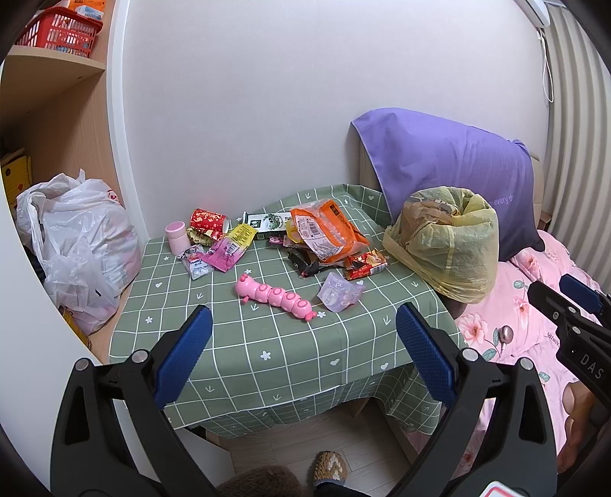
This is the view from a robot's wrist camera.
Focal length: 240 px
[request] How far off is the small red snack packet near (364, 263) from whoever took this picture?
1. 0.427m 2. 0.881m
[reply] 1
[request] How far off is the crumpled orange snack bag near (325, 233) from whoever took this picture?
1. 0.492m 2. 1.640m 3. 0.899m 4. 2.994m
[reply] 1
[request] How far off is the red printed paper cup near (208, 221) from whoever took this picture?
1. 0.521m 2. 0.939m
[reply] 1
[request] How far off is the small pink cylindrical cup near (177, 237) from whoever took this picture?
1. 0.481m 2. 0.916m
[reply] 1
